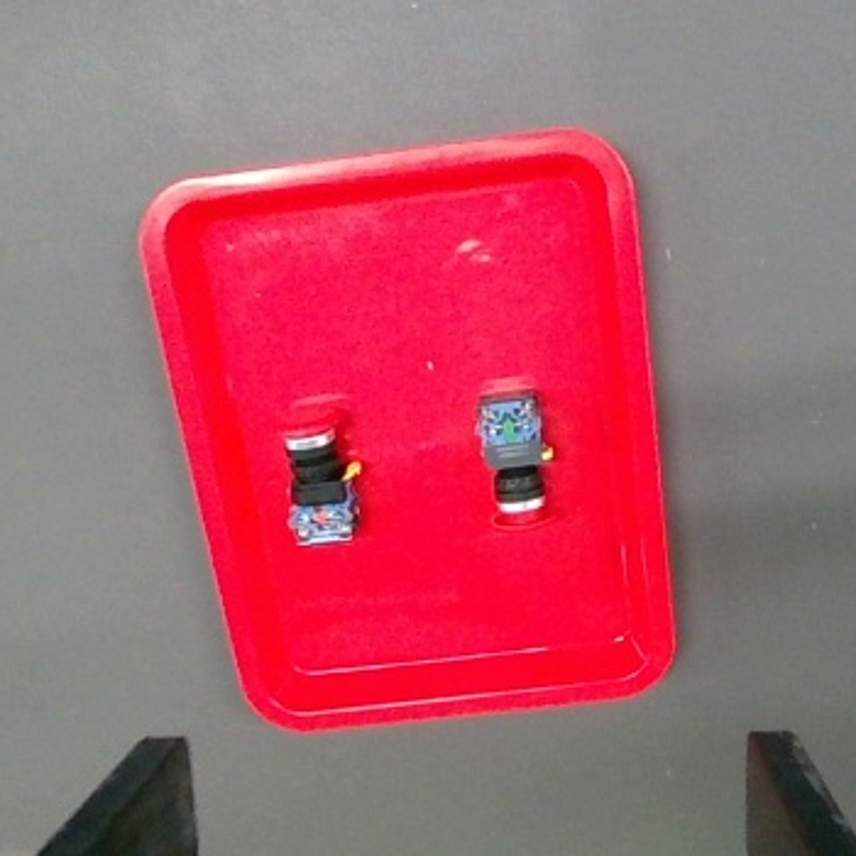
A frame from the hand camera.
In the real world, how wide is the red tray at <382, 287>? 0.267 metres
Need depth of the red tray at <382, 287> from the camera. 0.536 metres
